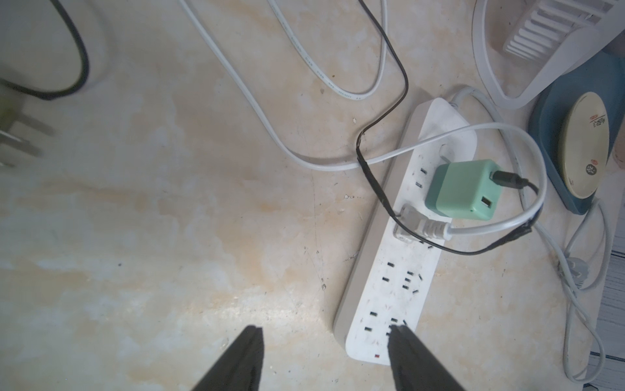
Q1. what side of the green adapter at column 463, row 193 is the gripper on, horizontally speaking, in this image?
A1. Left

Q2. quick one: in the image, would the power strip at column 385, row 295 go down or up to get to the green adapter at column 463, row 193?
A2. Up

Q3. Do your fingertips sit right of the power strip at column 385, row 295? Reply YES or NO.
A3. NO

